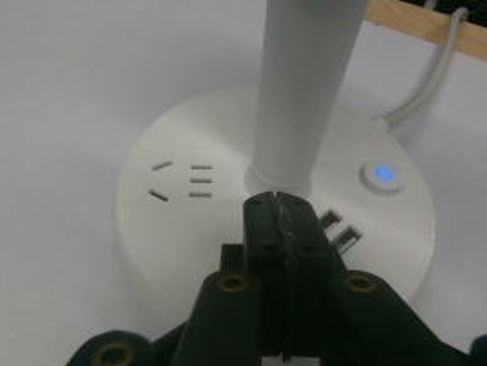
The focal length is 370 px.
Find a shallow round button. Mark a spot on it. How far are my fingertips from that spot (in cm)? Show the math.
Where the fingertips would meet: pixel (266, 226), depth ≈ 11.2 cm
Shallow round button: pixel (381, 177), depth ≈ 13.6 cm
Forward = object depth − fingertip depth = 13.6 − 11.2 = 2.4 cm
Right of the fingertips ≈ 4.4 cm
Down from the fingertips ≈ -1.7 cm
Straight-line distance = √(forward² + right² + down²) = √(2.4² + 4.4² + (-1.7)²) = 5.3 cm
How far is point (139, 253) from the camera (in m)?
0.12
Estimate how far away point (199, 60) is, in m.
0.23
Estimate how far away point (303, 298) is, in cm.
7.6
